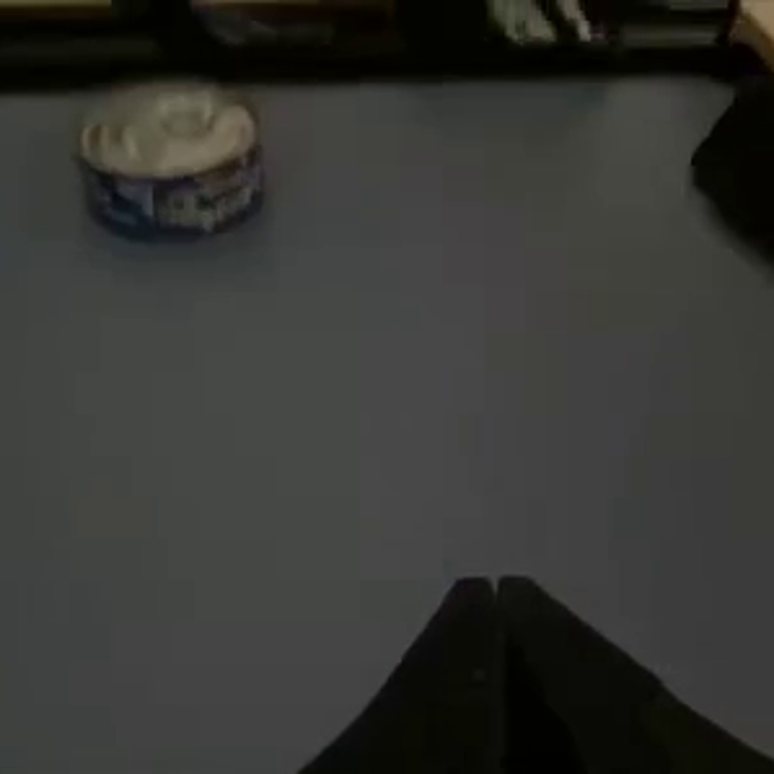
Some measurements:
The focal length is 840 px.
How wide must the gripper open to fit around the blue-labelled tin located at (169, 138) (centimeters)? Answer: 7.5 centimeters
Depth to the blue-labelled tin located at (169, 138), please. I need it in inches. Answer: 14.5 inches
